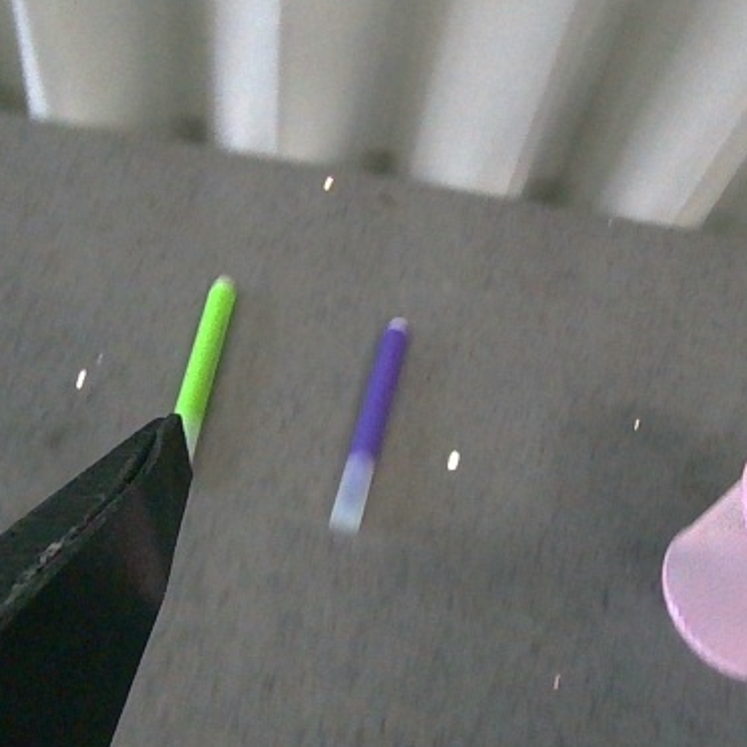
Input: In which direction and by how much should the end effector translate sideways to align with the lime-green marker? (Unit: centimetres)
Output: 13.5 to the left
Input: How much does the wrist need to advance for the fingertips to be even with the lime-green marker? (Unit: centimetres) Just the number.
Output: 27.2
